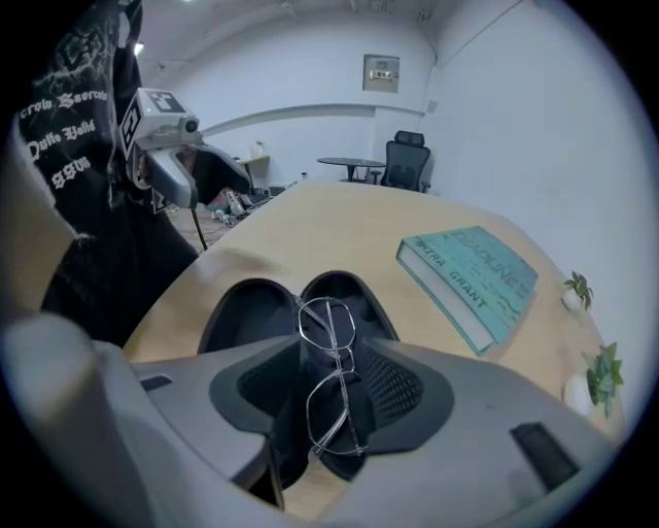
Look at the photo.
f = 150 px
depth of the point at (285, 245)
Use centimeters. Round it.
25 cm or so.
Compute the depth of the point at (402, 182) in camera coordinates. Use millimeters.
1688 mm.
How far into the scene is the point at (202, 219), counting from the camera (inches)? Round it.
Roughly 83 in.
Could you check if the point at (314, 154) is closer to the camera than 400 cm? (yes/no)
Yes.
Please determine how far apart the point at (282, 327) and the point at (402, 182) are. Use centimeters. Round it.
roughly 207 cm
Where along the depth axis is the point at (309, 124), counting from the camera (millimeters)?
1897 mm.
